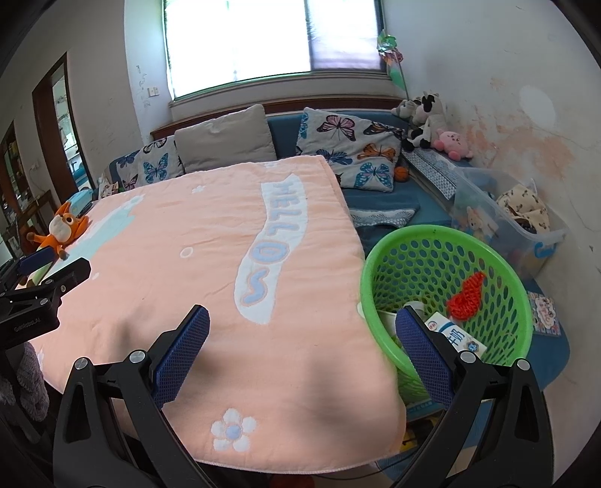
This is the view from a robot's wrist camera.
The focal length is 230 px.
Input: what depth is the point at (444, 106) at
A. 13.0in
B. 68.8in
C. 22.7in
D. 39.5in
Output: D
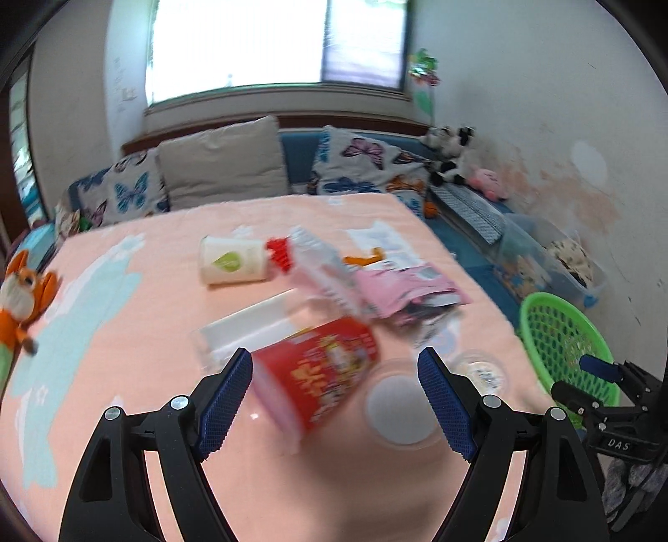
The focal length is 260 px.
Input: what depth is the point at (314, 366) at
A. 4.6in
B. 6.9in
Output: B
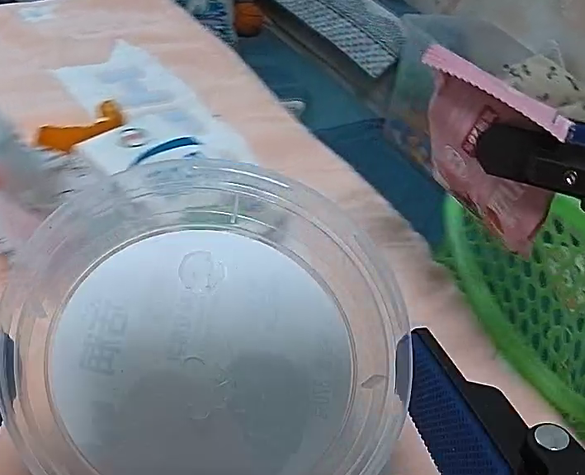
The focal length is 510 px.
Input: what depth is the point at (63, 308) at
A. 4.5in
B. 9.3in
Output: A
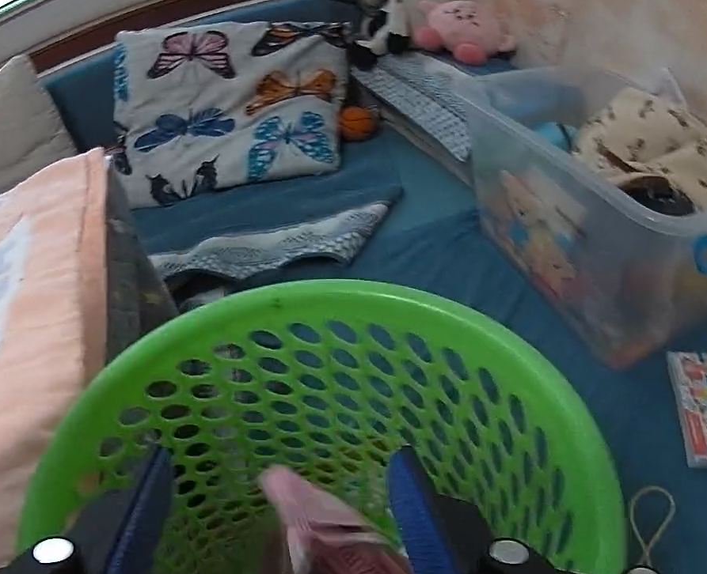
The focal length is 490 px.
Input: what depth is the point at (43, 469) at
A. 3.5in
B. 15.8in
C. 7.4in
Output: C
